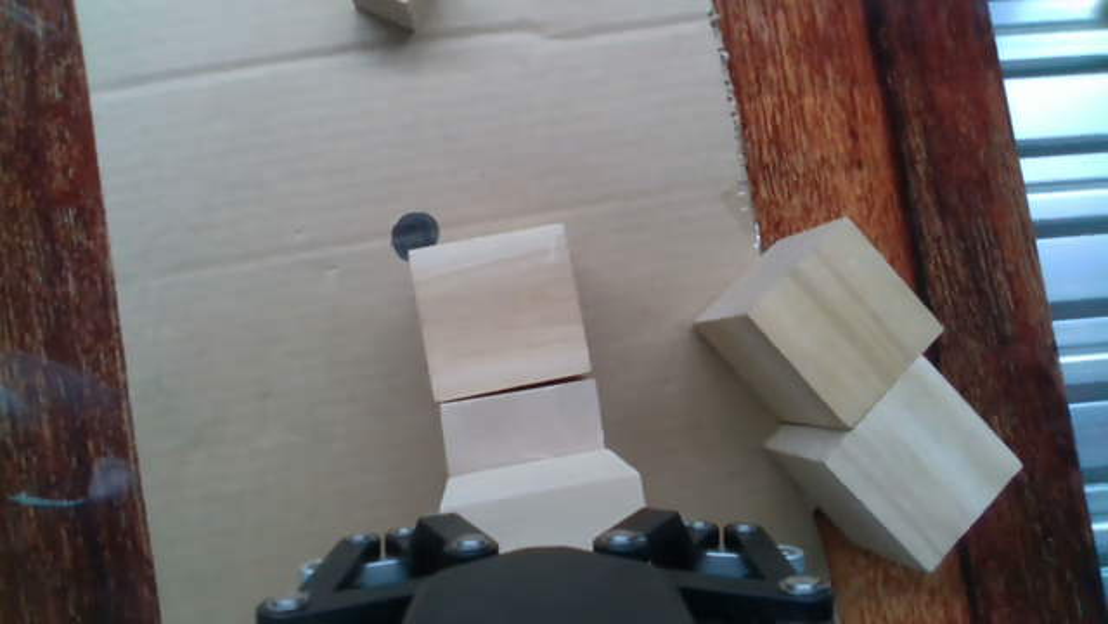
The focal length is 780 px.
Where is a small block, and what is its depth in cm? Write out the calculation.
Position in the image: (906, 475)
Edge pixels: (833, 520), (961, 401)
Apparent span = √((961 − 833)² + (520 − 401)²) = 175 px
Real span ≈ 7.4 cm
Distance = focal length × real span / apparent span = 780 × 7.4 / 175 = 33.0 cm
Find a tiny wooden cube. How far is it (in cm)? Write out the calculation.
Position in the image: (821, 328)
Edge pixels: (755, 391), (887, 264)
Apparent span = √((887 − 755)² + (391 − 264)²) = 183 px
Real span ≈ 7.7 cm
Distance = focal length × real span / apparent span = 780 × 7.7 / 183 = 32.8 cm
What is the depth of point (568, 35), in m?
0.365
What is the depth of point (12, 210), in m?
0.353
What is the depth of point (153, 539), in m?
0.343
